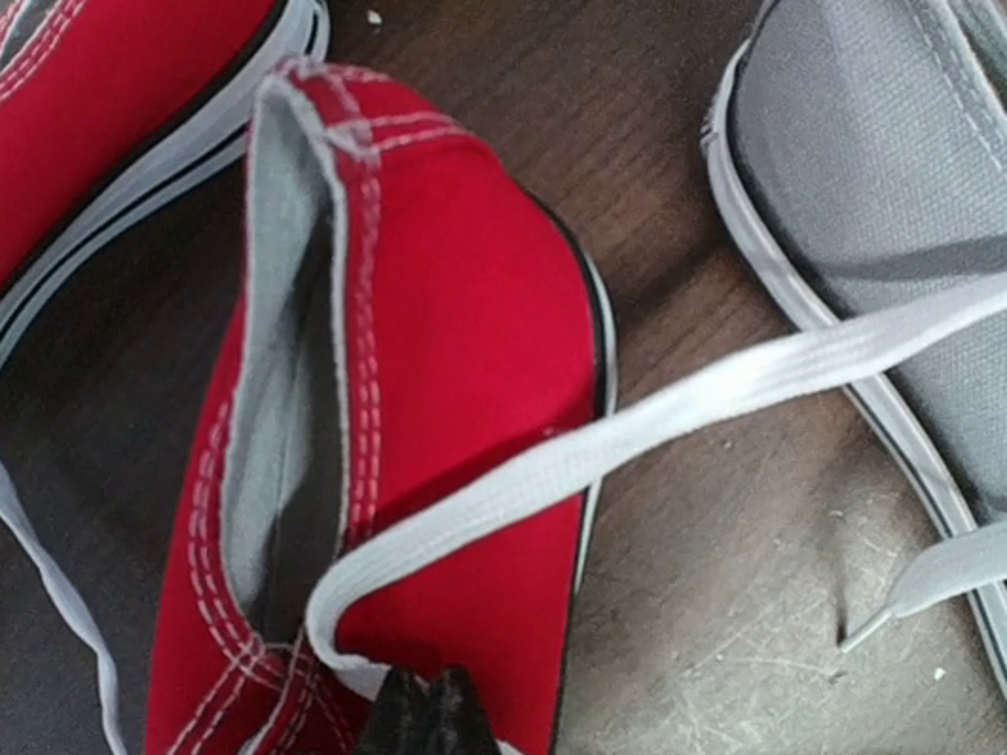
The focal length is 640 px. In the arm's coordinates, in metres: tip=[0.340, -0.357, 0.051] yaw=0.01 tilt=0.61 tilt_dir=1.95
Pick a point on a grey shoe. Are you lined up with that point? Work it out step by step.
Grey shoe: at (856, 145)
Going straight down, the gripper lands at: (472, 631)
Error right in the picture ≈ 0.069 m
Error up in the picture ≈ 0.082 m
Picture right, in the arm's axes = (cos(yaw), sin(yaw)) = (cos(0.01), sin(0.01)) = (1.000, 0.010)
Picture up, in the arm's axes = (-sin(yaw), cos(yaw)) = (-0.010, 1.000)
Move = error right · picture right + error up · picture up = 0.069 · (1.000, 0.010) + 0.082 · (-0.010, 1.000) = (0.068, 0.083) m
Goal = tip + move = (0.340, -0.357) + (0.068, 0.083) = (0.408, -0.274) m
Length of the move = √(0.068² + 0.083²) = 0.107 m
Lined up (within 0.02 m)? 0.107 ≥ 0.02, so no
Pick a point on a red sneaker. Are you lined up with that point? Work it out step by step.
Red sneaker: at (418, 334)
Going straight down, the gripper lands at: (472, 631)
Error right in the picture ≈ 0.004 m
Error up in the picture ≈ 0.055 m
Picture right, in the arm's axes = (cos(yaw), sin(yaw)) = (cos(0.01), sin(0.01)) = (1.000, 0.010)
Picture up, in the arm's axes = (-sin(yaw), cos(yaw)) = (-0.010, 1.000)
Move = error right · picture right + error up · picture up = 0.004 · (1.000, 0.010) + 0.055 · (-0.010, 1.000) = (0.003, 0.055) m
Goal = tip + move = (0.340, -0.357) + (0.003, 0.055) = (0.343, -0.302) m
Length of the move = √(0.003² + 0.055²) = 0.055 m
Lined up (within 0.02 m)? 0.055 ≥ 0.02, so no
